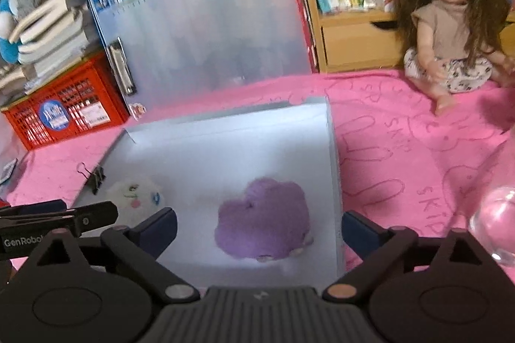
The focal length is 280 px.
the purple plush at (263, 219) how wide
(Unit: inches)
2.9 in
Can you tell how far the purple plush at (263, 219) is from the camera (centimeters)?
Its depth is about 20.7 cm.
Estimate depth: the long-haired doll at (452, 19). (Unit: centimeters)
Somewhere near 28.5 cm.
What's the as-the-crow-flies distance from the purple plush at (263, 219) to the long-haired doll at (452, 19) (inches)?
Around 13.9 in.
